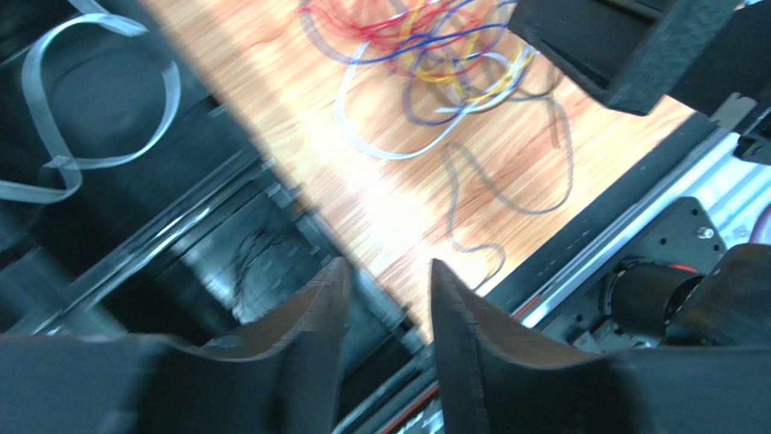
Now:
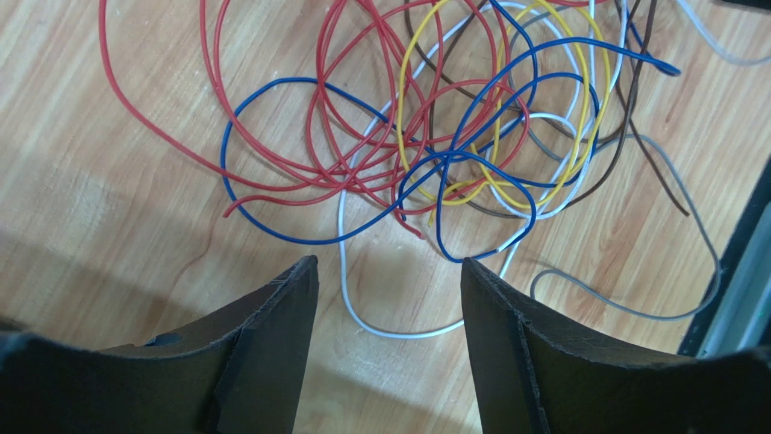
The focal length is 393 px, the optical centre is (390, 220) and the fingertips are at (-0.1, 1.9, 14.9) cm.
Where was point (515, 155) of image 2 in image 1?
[471, 72]
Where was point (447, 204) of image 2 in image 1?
[420, 77]
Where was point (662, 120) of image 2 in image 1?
[573, 103]
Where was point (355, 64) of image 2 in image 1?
out of view
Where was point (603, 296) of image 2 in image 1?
[496, 190]
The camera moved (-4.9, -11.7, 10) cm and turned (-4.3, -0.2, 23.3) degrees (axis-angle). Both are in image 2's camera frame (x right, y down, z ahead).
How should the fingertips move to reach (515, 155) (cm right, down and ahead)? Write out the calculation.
Match in image 1: (471, 72)
Lens distortion: small
With the camera's turn undone = (471, 72) rotated by (4.3, 0.2, -23.3) degrees = (402, 17)
Disparity in y = 17 - 155 = -138 px
Pixels from centre = 17 - 220 = -203 px
Depth = (focal length × move down - pixels from centre × move ahead) / disparity = (393 × (-11.7) - (-203) × 10) / (-138) = (-4598.1 - (-2030)) / (-138) = -2568.1 / (-138) = 18.6 cm
Right of the camera = (x - centre x) × depth / focal length = (515 - 390) × 18.6 / 393 = 5.9 cm
Down from the camera = (y - centre y) × depth / focal length = (155 - 220) × 18.6 / 393 = -3.1 cm
From the fingertips = (right, down, depth) - fingertips = (5.9, -3.1, 18.6) - (-0.1, 1.9, 14.9) = (6.0, -5.0, 3.7) cm
Between the fingers? no
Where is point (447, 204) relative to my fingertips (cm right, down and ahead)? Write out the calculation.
Match in image 1: (420, 77)
Lens distortion: small
With the camera's turn undone = (420, 77) rotated by (4.3, 0.2, -23.3) degrees = (355, 43)
Disparity in y = 43 - 204 = -161 px
Pixels from centre = 43 - 220 = -177 px
Depth = (focal length × move down - pixels from centre × move ahead) / disparity = (393 × (-11.7) - (-177) × 10) / (-161) = (-4598.1 - (-1770)) / (-161) = -2828.1 / (-161) = 17.6 cm
Right of the camera = (x - centre x) × depth / focal length = (447 - 390) × 17.6 / 393 = 2.6 cm
Down from the camera = (y - centre y) × depth / focal length = (204 - 220) × 17.6 / 393 = -0.7 cm
From the fingertips = (right, down, depth) - fingertips = (2.6, -0.7, 17.6) - (-0.1, 1.9, 14.9) = (2.7, -2.6, 2.7) cm
Between the fingers? no
